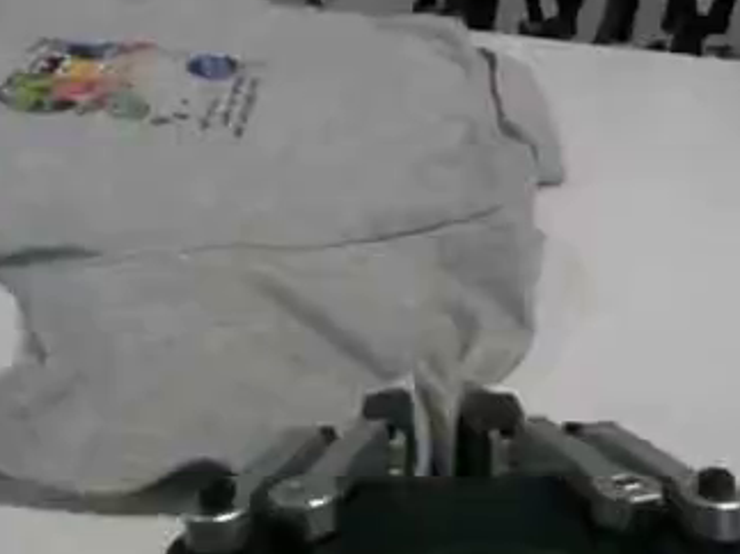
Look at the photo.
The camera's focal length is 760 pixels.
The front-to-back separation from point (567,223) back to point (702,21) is 88.6 centimetres.
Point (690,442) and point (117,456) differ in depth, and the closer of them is point (117,456).
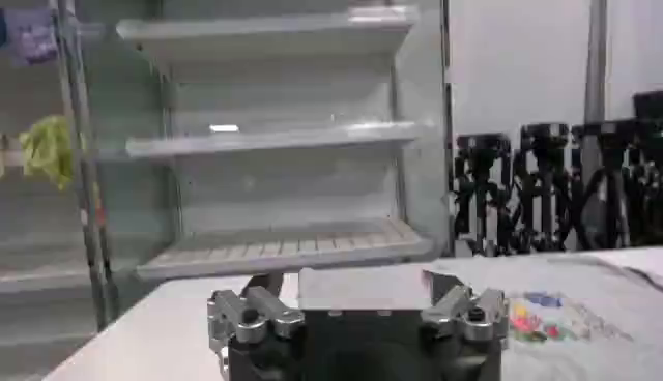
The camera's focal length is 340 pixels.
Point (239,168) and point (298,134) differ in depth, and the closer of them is point (298,134).
